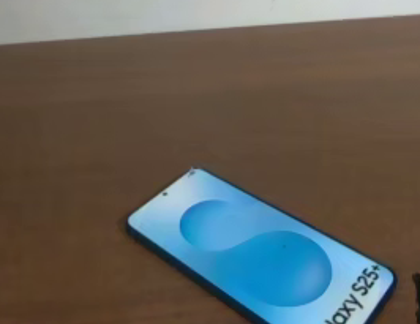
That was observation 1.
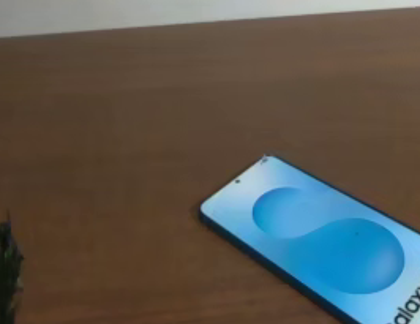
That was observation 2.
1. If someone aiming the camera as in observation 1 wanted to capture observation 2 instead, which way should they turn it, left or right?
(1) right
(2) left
(2)
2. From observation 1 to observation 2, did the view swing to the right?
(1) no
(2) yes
(1)
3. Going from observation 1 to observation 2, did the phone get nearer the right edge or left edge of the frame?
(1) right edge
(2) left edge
(1)
